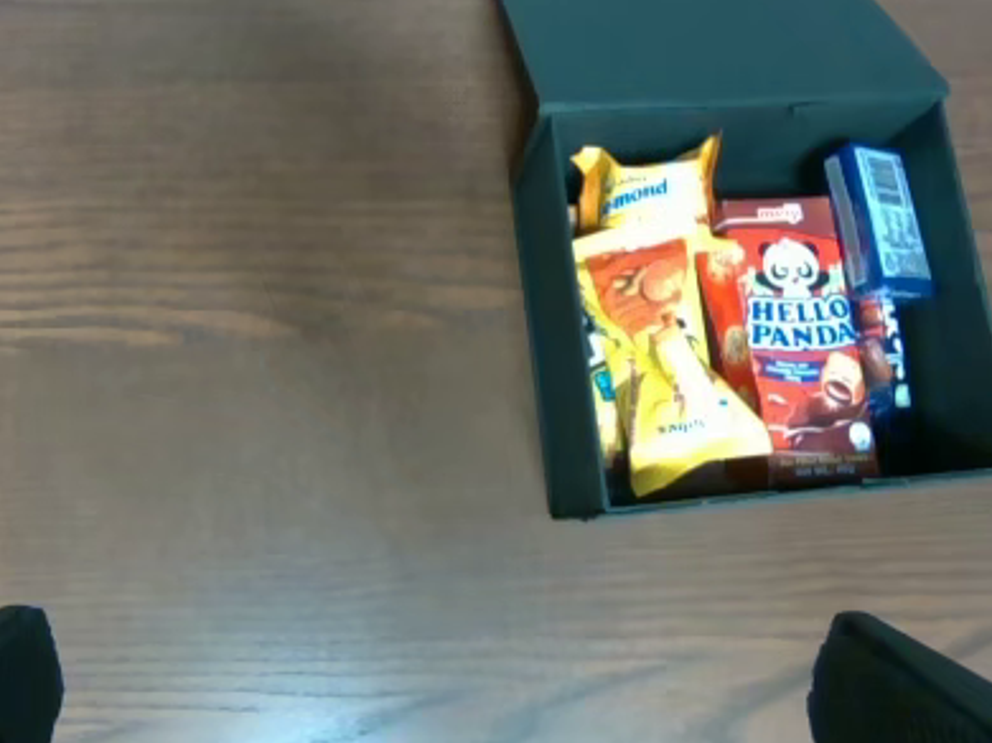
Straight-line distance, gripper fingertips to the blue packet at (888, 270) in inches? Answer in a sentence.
The blue packet at (888, 270) sits 14.8 inches from the gripper's fingertips.

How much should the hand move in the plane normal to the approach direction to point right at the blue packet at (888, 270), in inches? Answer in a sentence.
Aligning the claw with the blue packet at (888, 270) in the tool frame takes 8.6 inches right and 2.4 inches down.

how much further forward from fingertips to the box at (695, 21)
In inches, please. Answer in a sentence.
Looking down the gripper's axis, the fingertips are behind the box at (695, 21) by 15.1 inches.

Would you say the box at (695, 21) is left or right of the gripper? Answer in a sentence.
Relative to the gripper, the box at (695, 21) is on the right.

